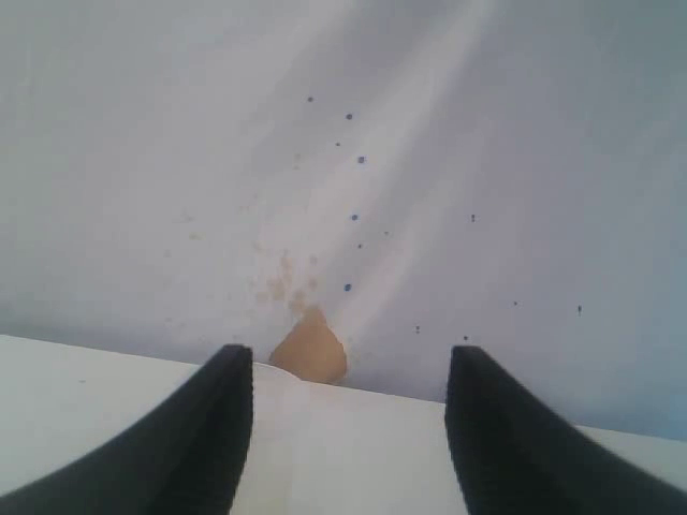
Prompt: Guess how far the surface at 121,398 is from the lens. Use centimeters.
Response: 58.0 centimeters

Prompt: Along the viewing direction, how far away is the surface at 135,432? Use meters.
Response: 0.078 meters

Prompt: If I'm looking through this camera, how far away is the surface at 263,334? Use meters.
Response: 0.721 meters

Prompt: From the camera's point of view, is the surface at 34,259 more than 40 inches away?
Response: No

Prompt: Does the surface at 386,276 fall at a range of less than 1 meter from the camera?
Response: Yes

